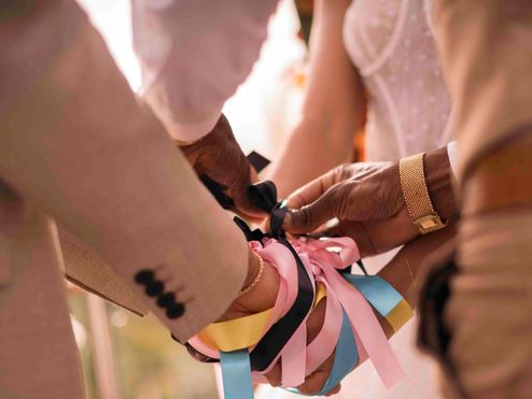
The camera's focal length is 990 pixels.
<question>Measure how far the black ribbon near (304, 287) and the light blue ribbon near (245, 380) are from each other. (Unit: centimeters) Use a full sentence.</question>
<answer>A string stretched from the black ribbon near (304, 287) to the light blue ribbon near (245, 380) would measure 8.8 cm.</answer>
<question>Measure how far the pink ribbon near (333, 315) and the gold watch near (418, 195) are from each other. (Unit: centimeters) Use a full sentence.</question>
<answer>A string stretched from the pink ribbon near (333, 315) to the gold watch near (418, 195) would measure 13.9 cm.</answer>
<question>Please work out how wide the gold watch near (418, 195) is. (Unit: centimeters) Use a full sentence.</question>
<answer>In reality, the gold watch near (418, 195) is 2.2 cm wide.</answer>
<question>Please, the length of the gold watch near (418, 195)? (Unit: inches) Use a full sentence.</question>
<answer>The real-world length of the gold watch near (418, 195) comes to approximately 2.7 in.</answer>
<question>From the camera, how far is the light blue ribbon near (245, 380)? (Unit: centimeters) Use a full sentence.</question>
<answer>The camera is separated from the light blue ribbon near (245, 380) by 77.8 cm.</answer>
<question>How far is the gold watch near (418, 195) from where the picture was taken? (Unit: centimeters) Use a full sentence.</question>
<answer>The camera sees the gold watch near (418, 195) at a depth of 86.7 cm.</answer>
